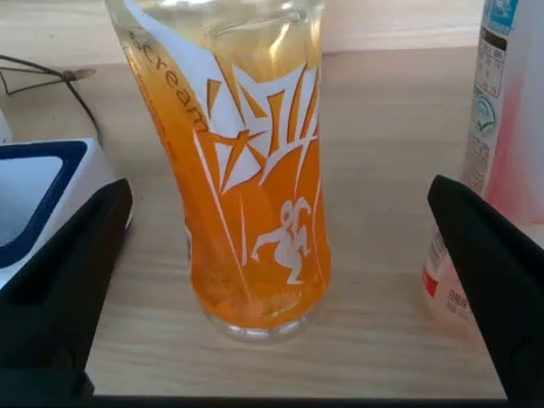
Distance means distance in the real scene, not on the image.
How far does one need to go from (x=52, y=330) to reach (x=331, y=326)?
5.19 inches

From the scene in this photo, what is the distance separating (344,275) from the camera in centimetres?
19.9

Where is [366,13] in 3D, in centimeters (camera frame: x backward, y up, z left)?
(-43.6, 21.7, -10.8)

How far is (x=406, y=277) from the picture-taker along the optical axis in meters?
0.20

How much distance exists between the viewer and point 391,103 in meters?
0.34

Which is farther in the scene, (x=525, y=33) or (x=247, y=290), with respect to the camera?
(x=247, y=290)

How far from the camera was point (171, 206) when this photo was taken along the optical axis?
26.5 cm

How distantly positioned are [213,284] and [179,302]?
44mm

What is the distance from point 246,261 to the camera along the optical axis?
0.15 meters

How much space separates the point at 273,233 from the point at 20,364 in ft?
0.32

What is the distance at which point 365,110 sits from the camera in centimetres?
33.9

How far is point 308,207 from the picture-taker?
151mm

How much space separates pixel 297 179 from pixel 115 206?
6.4 centimetres

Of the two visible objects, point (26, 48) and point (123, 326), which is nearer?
point (123, 326)

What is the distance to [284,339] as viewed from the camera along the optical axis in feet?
0.57

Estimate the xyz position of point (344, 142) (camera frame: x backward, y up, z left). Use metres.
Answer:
(-0.303, 0.049, -0.057)

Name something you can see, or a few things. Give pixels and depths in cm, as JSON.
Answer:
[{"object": "orange bottle", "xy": [250, 206], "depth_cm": 13.6}]

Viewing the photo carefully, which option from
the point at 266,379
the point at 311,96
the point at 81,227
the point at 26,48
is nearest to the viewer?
the point at 81,227
